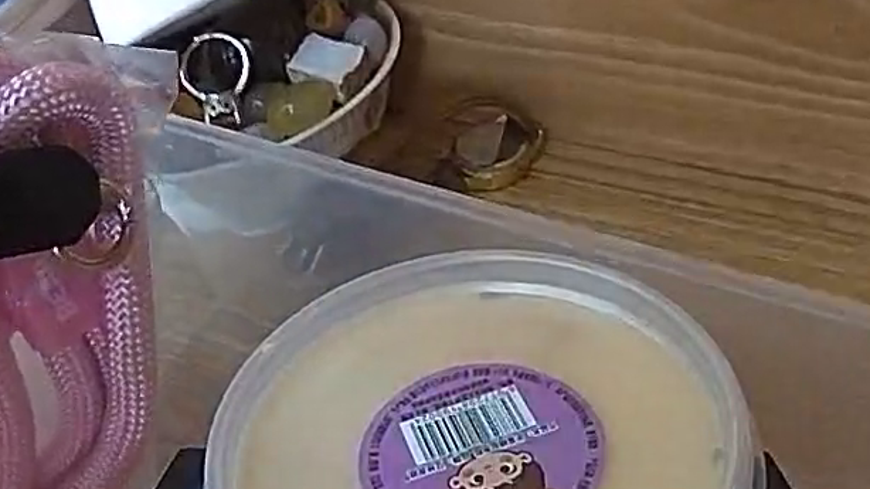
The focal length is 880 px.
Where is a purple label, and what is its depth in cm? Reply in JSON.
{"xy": [485, 457], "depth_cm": 10.1}
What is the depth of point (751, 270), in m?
0.259
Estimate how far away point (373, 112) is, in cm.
26.2
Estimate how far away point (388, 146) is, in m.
0.302
